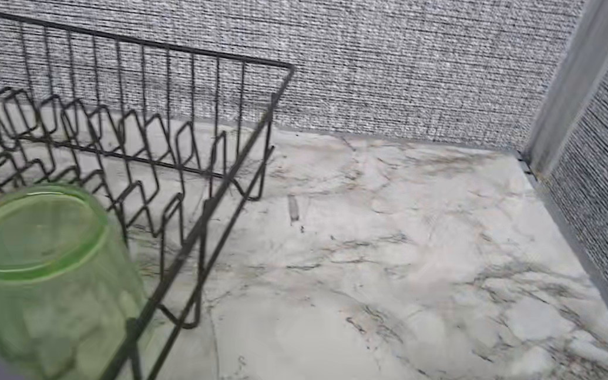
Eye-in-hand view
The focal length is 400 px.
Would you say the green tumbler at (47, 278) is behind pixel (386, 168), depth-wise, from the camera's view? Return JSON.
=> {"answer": false}
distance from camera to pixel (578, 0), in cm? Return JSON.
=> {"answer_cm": 46.7}
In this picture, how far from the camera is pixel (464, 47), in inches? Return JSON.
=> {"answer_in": 19.9}
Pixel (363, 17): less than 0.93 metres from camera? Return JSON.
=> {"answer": true}
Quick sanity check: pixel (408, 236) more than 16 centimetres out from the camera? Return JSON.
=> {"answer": true}
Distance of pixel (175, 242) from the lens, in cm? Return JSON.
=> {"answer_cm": 35.9}
